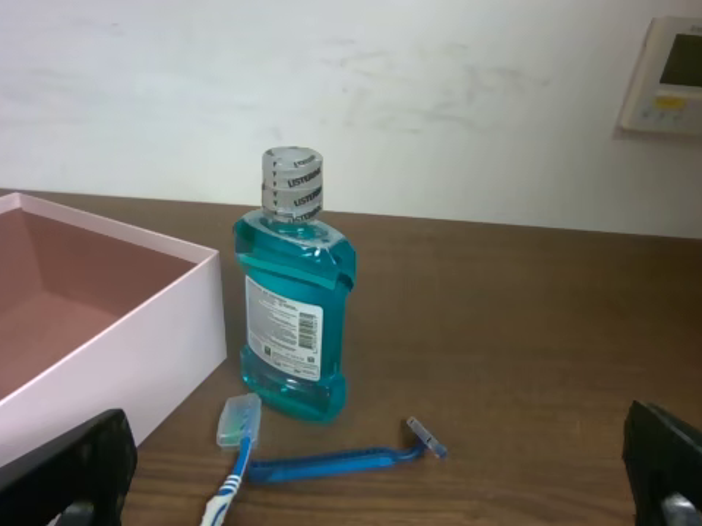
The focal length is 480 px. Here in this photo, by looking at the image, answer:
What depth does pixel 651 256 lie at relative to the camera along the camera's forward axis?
0.592 m

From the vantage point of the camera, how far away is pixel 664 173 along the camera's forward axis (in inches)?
23.84

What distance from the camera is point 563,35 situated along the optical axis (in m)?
0.525

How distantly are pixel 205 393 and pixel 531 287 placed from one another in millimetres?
344

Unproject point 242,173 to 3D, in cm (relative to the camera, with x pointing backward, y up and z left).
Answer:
(-60.7, 11.5, 13.8)

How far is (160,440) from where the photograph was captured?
0.296 metres

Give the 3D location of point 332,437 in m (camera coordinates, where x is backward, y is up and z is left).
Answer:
(-0.307, -0.113, 0.012)

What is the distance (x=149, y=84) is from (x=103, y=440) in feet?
1.829

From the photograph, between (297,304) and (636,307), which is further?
(636,307)

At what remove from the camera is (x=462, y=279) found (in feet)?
1.651

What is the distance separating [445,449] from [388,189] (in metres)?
0.389

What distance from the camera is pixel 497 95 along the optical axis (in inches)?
21.97

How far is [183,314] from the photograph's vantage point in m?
0.302

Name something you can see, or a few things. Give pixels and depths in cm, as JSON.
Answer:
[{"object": "mouthwash", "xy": [288, 292], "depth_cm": 26.6}]

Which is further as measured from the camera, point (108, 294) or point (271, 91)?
point (271, 91)

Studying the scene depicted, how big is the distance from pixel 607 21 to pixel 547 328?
35.5 centimetres

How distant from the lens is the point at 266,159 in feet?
0.804

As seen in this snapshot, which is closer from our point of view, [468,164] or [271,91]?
[271,91]
